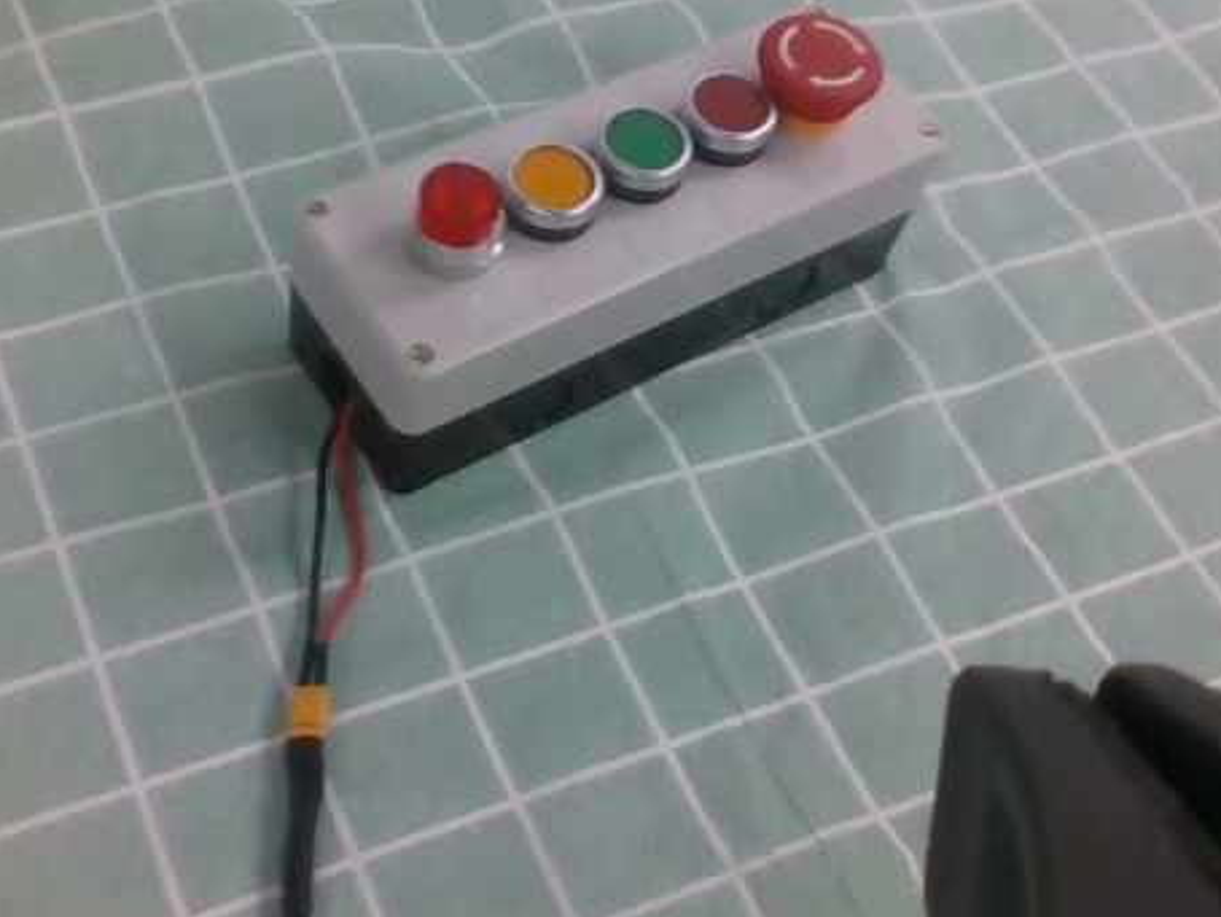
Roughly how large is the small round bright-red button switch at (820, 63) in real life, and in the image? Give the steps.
Actual size ≈ 3.7 cm
Opposite edges: (769, 94), (866, 37)
Size in the image = √((866 - 769)² + (94 - 37)²) = 113 px
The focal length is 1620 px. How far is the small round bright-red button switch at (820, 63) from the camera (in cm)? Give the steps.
Distance = focal length · actual size / size in the image = 1620 · 3.7 / 113 = 53.0 cm
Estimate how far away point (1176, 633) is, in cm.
49.8
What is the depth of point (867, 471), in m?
0.52
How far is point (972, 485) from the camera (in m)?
0.52
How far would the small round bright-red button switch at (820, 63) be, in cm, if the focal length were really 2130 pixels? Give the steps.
Distance = focal length · actual size / size in the image = 2130 · 3.7 / 113 = 69.7 cm
